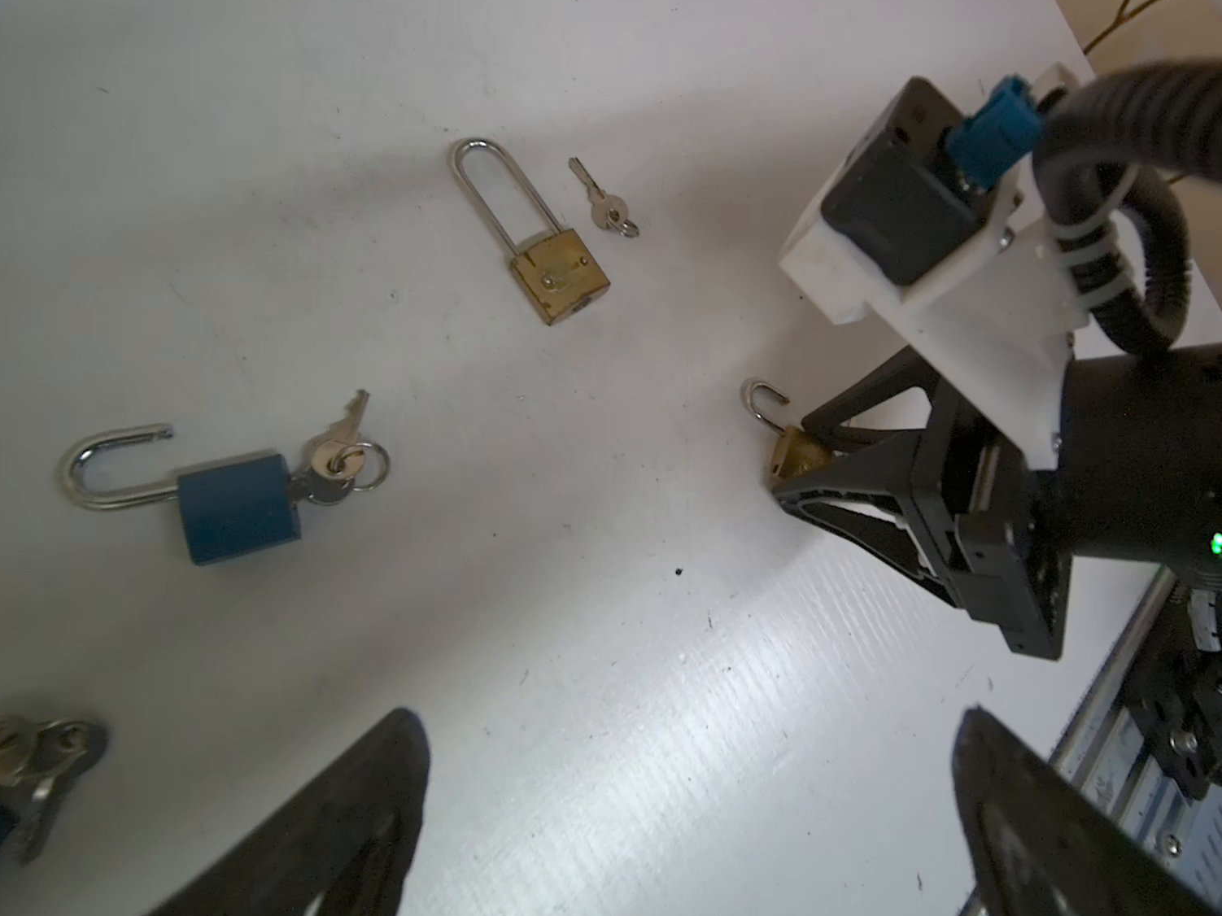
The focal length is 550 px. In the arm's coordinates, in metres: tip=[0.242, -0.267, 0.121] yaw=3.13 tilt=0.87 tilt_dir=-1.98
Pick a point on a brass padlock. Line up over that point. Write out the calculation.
Brass padlock: at (556, 271)
Spot straight below the gripper: (554, 685)
Gap right in the picture ≈ -0.014 m
Gap up in the picture ≈ 0.139 m
Picture right, in the arm's axes = (cos(yaw), sin(yaw)) = (cos(3.13), sin(3.13)) = (-1.000, 0.012)
Picture up, in the arm's axes = (-sin(yaw), cos(yaw)) = (-0.012, -1.000)
Move = gap right × picture right + gap up × picture up = -0.014 × (-1.000, 0.012) + 0.139 × (-0.012, -1.000) = (0.012, -0.139) m
Goal = tip + move = (0.242, -0.267) + (0.012, -0.139) = (0.254, -0.406) m
Length of the move = √(0.012² + (-0.139)²) = 0.140 m
Lined up before the move (within 0.02 m)? 0.140 ≥ 0.02, so no
